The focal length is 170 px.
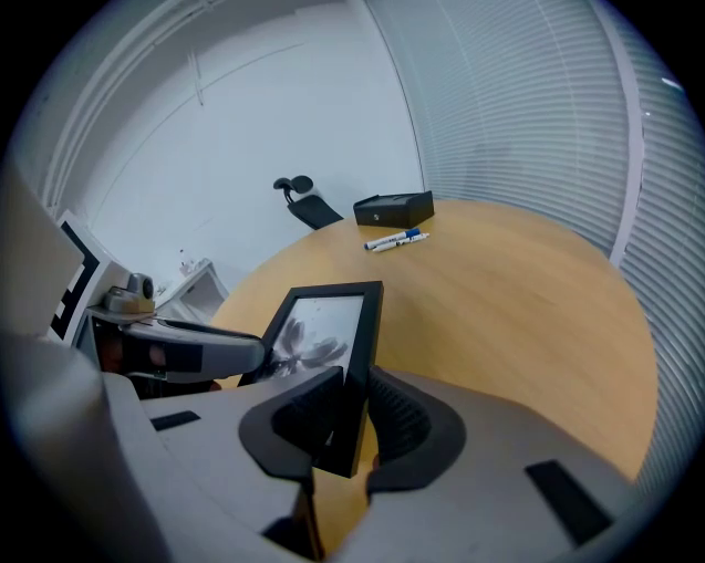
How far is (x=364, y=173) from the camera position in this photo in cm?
119.8

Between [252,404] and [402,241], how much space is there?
0.402m

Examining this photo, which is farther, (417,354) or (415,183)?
(415,183)

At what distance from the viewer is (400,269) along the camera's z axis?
314 millimetres

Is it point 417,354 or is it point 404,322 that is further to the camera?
point 404,322

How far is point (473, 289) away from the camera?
0.219m

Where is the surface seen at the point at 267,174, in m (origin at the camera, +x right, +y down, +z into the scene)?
(-0.669, -0.843, 1.104)

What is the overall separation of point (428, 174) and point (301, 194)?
90.8cm

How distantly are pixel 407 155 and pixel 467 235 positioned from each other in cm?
107.2

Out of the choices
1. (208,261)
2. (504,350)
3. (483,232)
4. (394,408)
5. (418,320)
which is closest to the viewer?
(394,408)

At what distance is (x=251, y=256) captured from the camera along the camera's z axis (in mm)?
1410

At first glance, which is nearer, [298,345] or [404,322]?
[298,345]

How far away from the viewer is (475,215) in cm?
44.9

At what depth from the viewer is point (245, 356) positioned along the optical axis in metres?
0.108

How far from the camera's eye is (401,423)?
6.9cm

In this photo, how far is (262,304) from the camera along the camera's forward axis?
0.354 metres

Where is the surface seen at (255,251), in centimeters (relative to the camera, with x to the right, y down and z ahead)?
(-88.9, -27.4, 139.5)

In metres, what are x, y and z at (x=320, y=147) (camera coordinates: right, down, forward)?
(-0.245, -1.017, 1.064)

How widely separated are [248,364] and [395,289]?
226mm

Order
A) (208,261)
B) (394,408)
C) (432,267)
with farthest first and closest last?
(208,261) → (432,267) → (394,408)

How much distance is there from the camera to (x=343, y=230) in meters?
0.642

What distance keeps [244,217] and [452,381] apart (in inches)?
64.29

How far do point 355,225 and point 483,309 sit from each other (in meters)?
0.560
